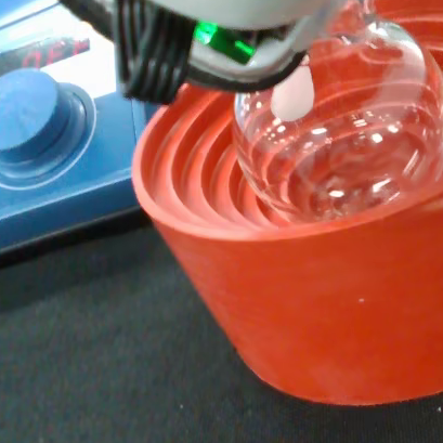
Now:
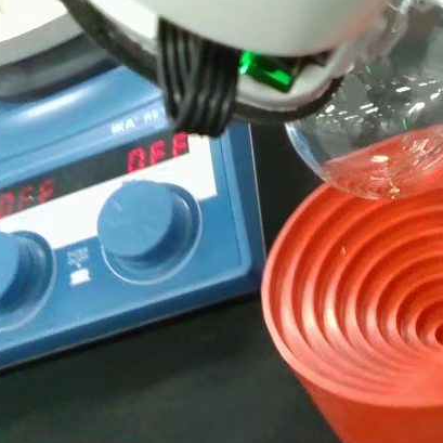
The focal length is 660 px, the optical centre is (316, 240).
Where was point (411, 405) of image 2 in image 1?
[291, 236]
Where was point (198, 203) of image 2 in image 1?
[94, 101]
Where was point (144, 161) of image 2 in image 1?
[40, 62]
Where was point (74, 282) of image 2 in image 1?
out of view
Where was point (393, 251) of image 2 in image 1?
hidden
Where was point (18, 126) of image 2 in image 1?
out of view
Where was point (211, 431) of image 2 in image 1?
[88, 352]
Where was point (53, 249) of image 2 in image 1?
out of view
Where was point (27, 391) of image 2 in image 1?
out of view
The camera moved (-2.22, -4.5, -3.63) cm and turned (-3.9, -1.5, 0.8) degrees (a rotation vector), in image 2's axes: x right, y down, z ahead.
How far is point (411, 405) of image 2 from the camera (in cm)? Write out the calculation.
Same point in image 1: (291, 236)
Lens distortion: small
Corrected for the turn = (291, 236) rotated by (3.9, 1.5, -0.8) degrees = (308, 191)
Disparity in y = 191 - 405 = -214 px
Pixels from centre = 191 - 240 = -49 px
Depth = (focal length × move down - pixels from centre × move ahead) / disparity = (660 × (-4.5) - (-49) × (-3.63)) / (-214) = (-2970 - 177.87) / (-214) = -3147.87 / (-214) = 14.7 cm
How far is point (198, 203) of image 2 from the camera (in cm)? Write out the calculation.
Same point in image 1: (94, 101)
Lens distortion: small
Corrected for the turn = (94, 101) rotated by (3.9, 1.5, -0.8) degrees = (107, 58)
Disparity in y = 58 - 203 = -145 px
Pixels from centre = 58 - 240 = -182 px
Depth = (focal length × move down - pixels from centre × move ahead) / disparity = (660 × (-4.5) - (-182) × (-3.63)) / (-145) = (-2970 - 660.66) / (-145) = -3630.66 / (-145) = 25.0 cm
